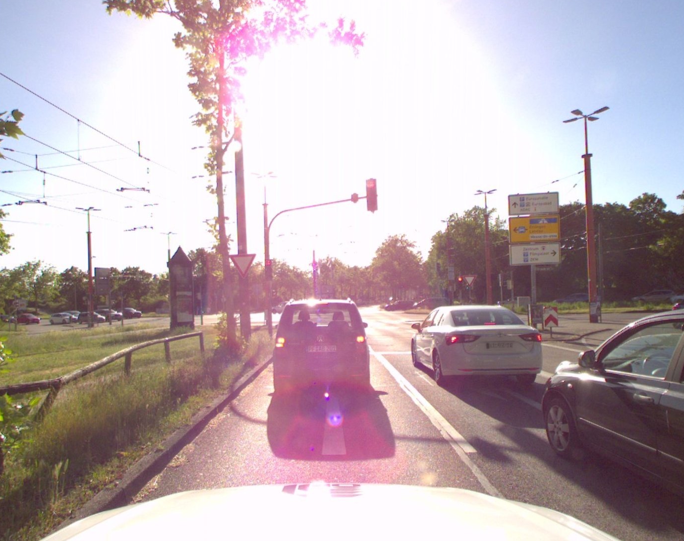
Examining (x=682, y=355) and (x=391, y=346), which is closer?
(x=682, y=355)

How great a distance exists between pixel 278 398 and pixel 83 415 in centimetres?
332

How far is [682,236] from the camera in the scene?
6488cm

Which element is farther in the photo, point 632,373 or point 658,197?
point 658,197

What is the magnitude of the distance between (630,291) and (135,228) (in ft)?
215

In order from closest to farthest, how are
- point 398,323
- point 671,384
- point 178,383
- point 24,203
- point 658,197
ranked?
point 671,384 → point 178,383 → point 24,203 → point 398,323 → point 658,197

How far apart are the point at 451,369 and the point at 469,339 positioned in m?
0.62

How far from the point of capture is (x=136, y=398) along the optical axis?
653 cm

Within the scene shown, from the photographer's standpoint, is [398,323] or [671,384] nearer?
[671,384]

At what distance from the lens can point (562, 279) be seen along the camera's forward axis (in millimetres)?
67019

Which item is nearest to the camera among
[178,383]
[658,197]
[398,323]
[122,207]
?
[178,383]

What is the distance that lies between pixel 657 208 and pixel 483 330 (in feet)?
237

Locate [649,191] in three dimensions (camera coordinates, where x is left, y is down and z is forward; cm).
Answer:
(-4274, -1075, 7099)

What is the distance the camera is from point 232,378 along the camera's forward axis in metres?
8.92

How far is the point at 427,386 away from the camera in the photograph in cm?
863

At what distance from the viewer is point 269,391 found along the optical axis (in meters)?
8.30

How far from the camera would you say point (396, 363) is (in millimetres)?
12171

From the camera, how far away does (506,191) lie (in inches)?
902

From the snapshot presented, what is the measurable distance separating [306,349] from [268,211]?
3394cm

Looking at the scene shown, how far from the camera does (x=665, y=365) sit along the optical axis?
353 cm

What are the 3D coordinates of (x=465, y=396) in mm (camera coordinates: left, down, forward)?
(-1975, 2031, 7803)

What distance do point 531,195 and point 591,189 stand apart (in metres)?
9.87

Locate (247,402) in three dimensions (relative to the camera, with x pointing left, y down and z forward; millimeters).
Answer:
(1513, 2048, 7346)
